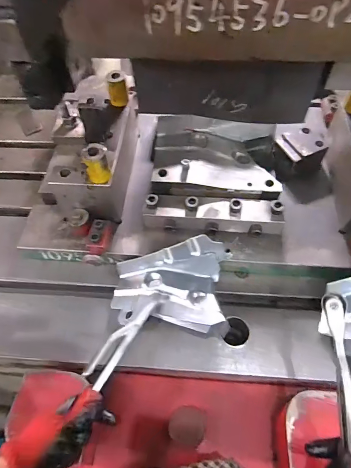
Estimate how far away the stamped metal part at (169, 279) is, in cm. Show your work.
Endpoints: (110, 304), (219, 304)
Physical span ≈ 19.4 cm
Apparent span = 219 − 110 = 109 px
Focal length ≈ 340 px
Distance = focal length × physical span ÷ apparent span = 340 × 19.4 ÷ 109 = 60.5 cm
